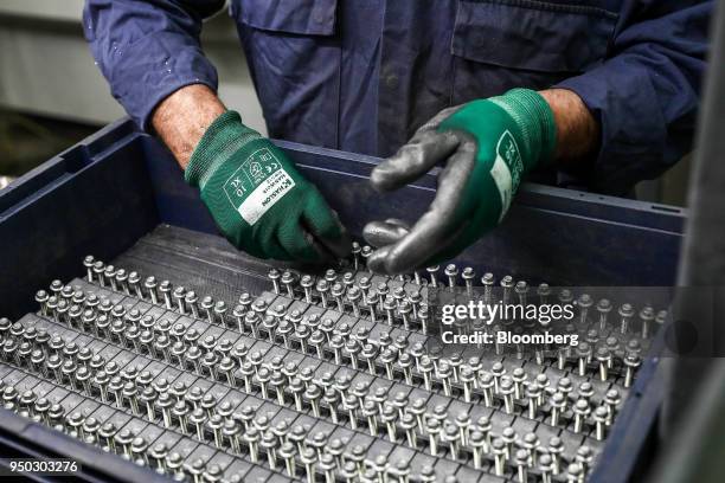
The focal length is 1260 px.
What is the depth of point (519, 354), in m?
1.061
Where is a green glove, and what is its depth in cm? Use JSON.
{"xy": [463, 176], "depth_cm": 102.3}
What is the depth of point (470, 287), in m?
1.150
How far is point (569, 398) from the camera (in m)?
1.006
